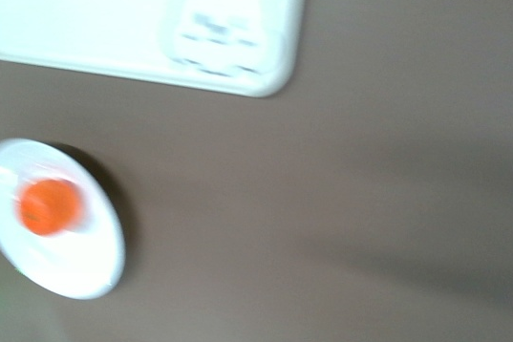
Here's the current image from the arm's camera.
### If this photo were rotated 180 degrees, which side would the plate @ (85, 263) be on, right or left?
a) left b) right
b

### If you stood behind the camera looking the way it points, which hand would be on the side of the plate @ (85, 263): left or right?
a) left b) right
a

